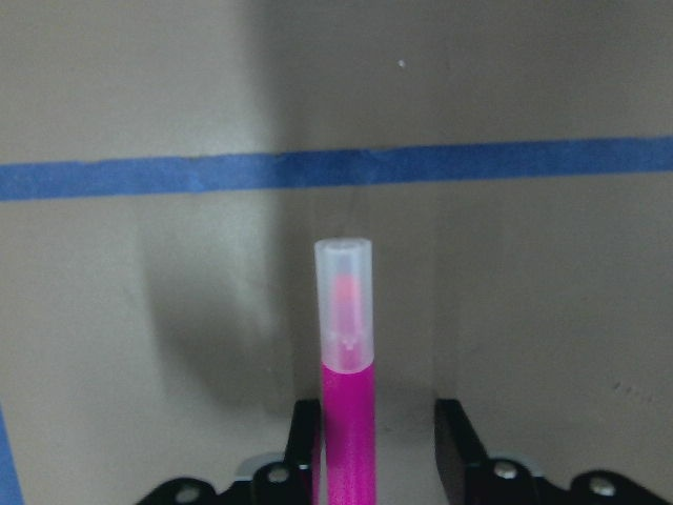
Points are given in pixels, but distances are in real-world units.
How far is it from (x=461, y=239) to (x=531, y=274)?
0.025 m

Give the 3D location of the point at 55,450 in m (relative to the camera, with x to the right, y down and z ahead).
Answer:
(-0.090, 0.062, 0.153)

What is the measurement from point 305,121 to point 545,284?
8.6 cm

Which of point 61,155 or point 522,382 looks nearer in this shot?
point 61,155

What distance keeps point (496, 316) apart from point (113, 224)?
0.379 ft

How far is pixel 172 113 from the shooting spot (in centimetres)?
13.0

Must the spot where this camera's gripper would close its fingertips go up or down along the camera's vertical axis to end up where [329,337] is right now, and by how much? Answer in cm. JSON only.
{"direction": "up", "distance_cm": 3.4}

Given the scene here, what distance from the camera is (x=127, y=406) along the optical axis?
0.494 ft

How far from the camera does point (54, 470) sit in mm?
155

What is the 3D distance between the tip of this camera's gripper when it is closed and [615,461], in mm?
82

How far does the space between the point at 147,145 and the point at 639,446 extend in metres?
0.182

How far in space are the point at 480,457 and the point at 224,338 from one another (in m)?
0.078

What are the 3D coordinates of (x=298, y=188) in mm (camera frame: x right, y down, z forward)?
(-12, -18, 137)

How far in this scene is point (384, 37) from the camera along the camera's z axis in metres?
0.128

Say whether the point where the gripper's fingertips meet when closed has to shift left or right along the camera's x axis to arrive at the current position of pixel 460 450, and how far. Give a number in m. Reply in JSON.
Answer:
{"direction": "right", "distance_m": 0.018}

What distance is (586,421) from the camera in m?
0.160

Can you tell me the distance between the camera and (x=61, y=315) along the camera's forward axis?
14.2 centimetres

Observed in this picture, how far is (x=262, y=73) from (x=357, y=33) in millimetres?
27

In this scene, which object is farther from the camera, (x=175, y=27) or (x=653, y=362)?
(x=653, y=362)

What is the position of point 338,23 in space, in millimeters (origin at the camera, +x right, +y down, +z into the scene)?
(0, -60, 126)

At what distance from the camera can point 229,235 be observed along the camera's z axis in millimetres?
139

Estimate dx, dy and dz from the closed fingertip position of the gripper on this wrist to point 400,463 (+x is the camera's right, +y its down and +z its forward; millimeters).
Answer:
(8, 11, 0)

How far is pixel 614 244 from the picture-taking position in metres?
0.145

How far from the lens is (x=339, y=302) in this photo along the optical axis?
5.40 inches

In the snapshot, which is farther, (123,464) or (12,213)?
(123,464)
